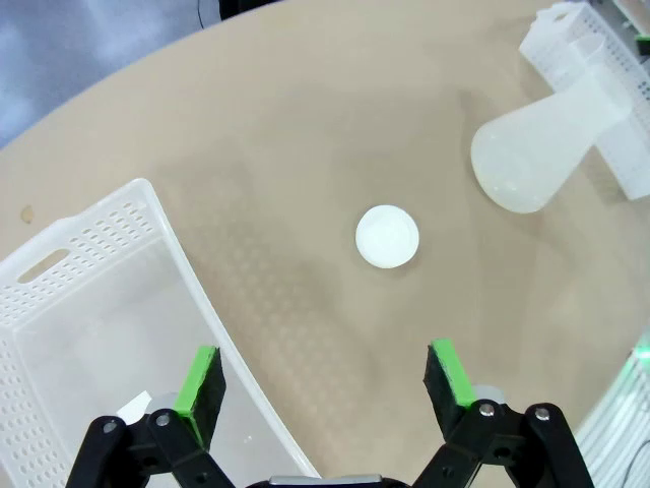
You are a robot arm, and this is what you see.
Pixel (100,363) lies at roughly 249 millimetres from the camera.
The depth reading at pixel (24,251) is 190 millimetres.
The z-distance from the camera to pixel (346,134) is 331 millimetres.
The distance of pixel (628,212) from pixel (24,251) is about 650 millimetres.
